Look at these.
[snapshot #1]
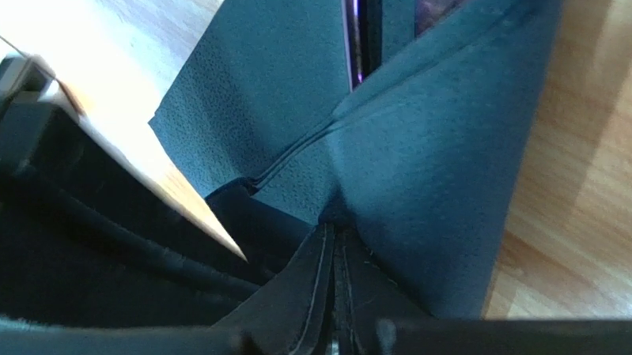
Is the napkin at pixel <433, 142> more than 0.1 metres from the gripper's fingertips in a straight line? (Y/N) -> N
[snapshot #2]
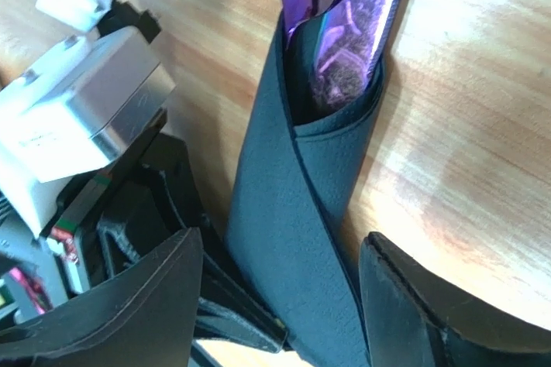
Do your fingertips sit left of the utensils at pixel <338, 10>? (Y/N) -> Y
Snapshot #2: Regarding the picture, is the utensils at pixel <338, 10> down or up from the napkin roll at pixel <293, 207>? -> Up
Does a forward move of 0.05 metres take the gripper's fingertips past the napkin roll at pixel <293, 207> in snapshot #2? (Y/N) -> Y
